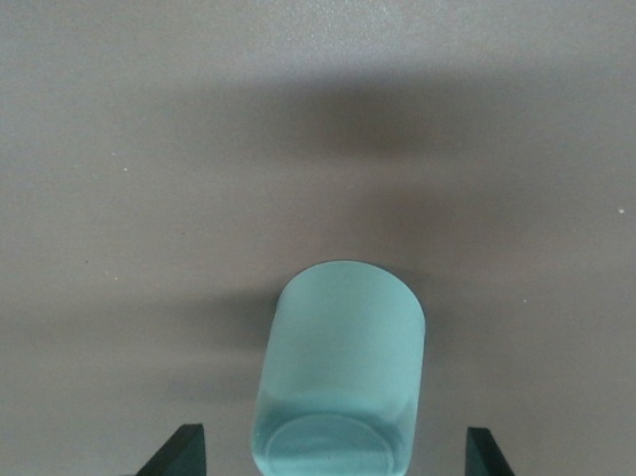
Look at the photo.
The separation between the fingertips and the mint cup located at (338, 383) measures 0.029 m.
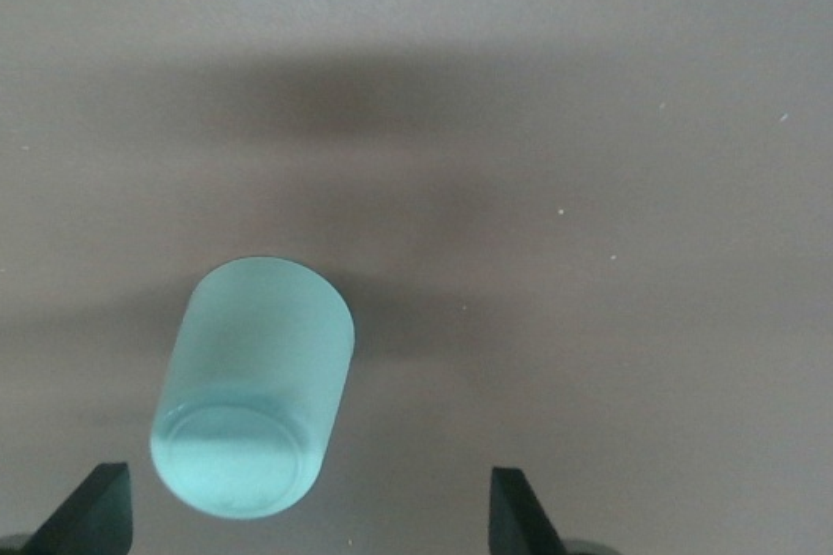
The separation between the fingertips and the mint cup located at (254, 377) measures 0.045 m.
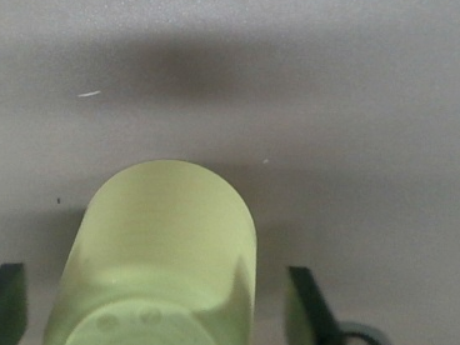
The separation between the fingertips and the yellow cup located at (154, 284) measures 0.042 m.
